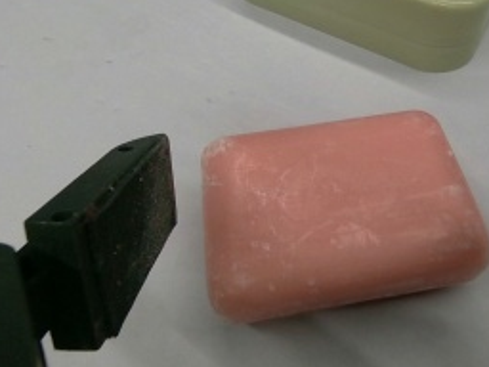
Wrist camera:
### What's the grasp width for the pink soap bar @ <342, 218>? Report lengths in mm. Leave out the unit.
52

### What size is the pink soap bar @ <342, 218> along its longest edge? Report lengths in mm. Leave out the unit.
74

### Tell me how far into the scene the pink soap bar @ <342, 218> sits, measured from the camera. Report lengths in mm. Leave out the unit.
111

